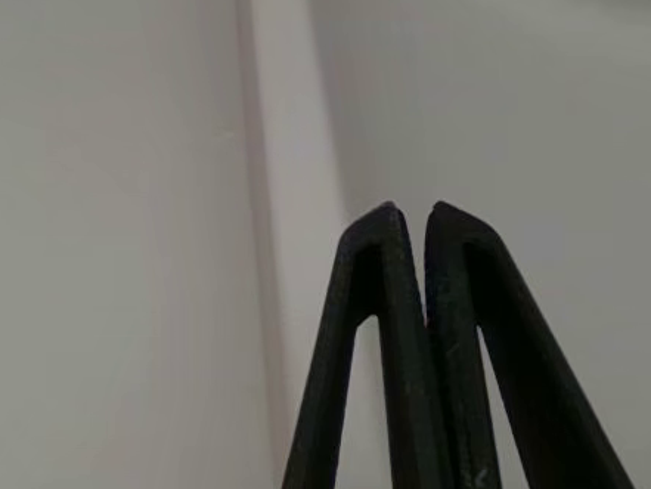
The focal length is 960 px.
Query: Check whether pixel (117,56) lies at a greater depth than pixel (130,204). True or false?
Result: True
Query: Check whether pixel (2,52) lies at a greater depth than pixel (169,316). True or false?
Result: True
Query: Check whether pixel (600,201) lies at a greater depth than pixel (148,350). True or false?
Result: True
Query: Say whether pixel (232,461) is located less than 4 inches from the camera that shot this. True or false?
Result: False
Query: Now find how far pixel (2,52) is from pixel (232,461). Answer in a sentence.
Result: Pixel (232,461) and pixel (2,52) sit about 8 inches from each other.
